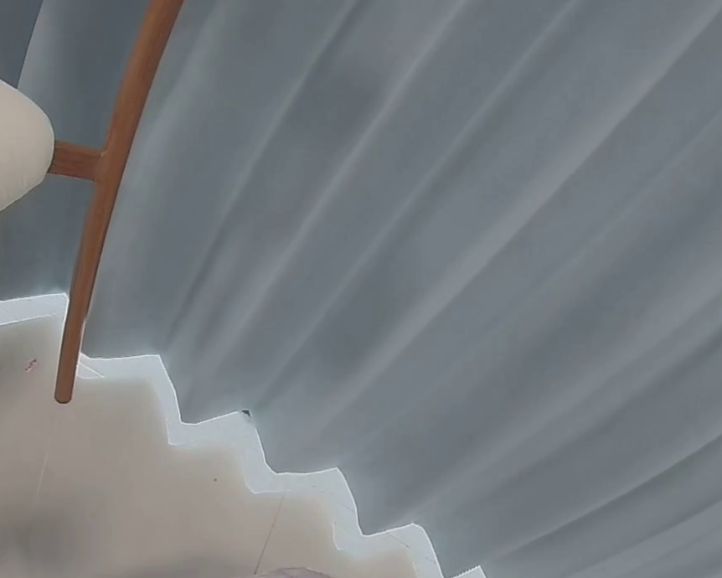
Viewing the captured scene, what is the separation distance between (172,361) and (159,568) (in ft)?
1.112

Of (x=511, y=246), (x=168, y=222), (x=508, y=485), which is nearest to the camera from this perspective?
(x=511, y=246)

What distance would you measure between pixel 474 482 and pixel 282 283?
19.58 inches

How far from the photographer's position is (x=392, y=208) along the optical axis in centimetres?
57.2

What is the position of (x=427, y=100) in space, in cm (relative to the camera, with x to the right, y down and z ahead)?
(7.2, -19.8, 46.9)

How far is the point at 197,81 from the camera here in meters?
0.460

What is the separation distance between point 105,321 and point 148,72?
1.287 feet

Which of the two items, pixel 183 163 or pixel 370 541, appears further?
pixel 370 541

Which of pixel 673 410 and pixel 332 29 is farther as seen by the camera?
pixel 673 410

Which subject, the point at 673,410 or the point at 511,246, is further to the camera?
the point at 673,410

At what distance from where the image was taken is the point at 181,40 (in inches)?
16.90

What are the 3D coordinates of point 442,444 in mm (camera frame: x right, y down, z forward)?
(131, 230, 642)

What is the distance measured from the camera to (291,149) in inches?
21.43

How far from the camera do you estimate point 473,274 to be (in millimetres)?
507

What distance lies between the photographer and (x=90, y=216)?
1.381ft

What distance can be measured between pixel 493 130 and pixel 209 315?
1.466 feet

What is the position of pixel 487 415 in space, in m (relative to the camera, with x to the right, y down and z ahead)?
(0.185, 0.172, 0.609)

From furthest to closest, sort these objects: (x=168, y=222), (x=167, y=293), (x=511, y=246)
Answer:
(x=167, y=293) → (x=168, y=222) → (x=511, y=246)

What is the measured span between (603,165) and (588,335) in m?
0.207

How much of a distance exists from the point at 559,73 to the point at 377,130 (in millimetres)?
216

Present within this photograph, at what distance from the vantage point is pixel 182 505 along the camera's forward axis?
54.5cm

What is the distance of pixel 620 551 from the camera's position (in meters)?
0.660

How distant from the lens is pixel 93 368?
635 millimetres
